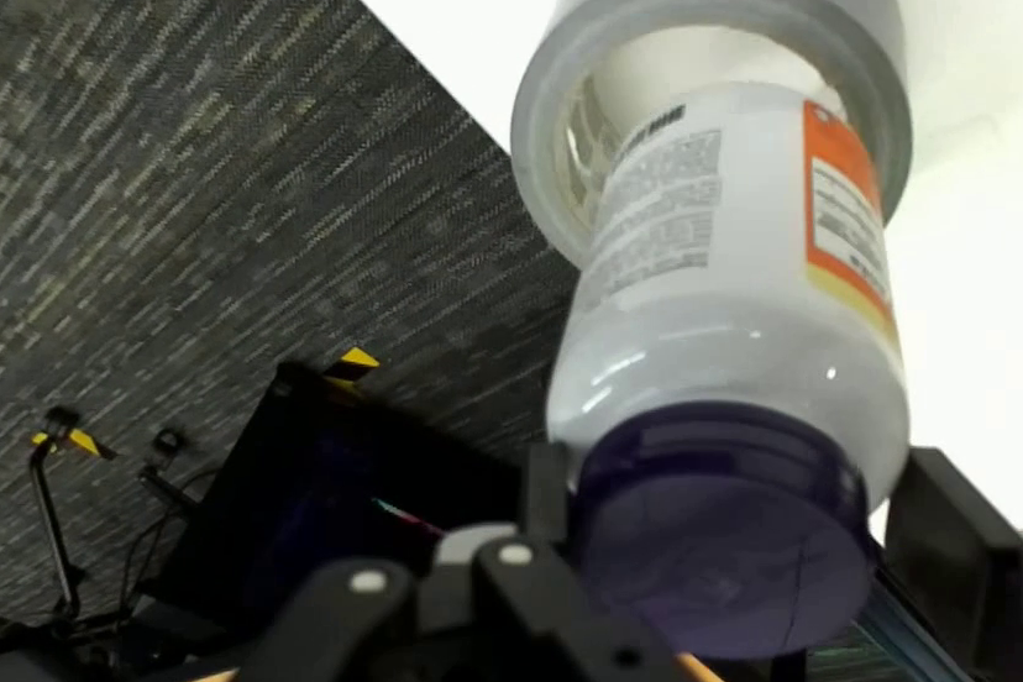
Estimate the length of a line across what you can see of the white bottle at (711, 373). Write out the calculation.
Physical span ≈ 5.9 cm
Edges: (550, 394), (898, 349)
Span in pixels = √((898 - 550)² + (394 - 349)²) = 351 px
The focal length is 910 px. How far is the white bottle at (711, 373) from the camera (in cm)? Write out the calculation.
Depth = focal length × physical span / span in pixels = 910 × 5.9 / 351 = 15.3 cm
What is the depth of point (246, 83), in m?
1.233
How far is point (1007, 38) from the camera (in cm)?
24.4
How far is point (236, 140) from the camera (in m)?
1.310
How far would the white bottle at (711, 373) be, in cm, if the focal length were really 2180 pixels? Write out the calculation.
Depth = focal length × physical span / span in pixels = 2180 × 5.9 / 351 = 36.6 cm
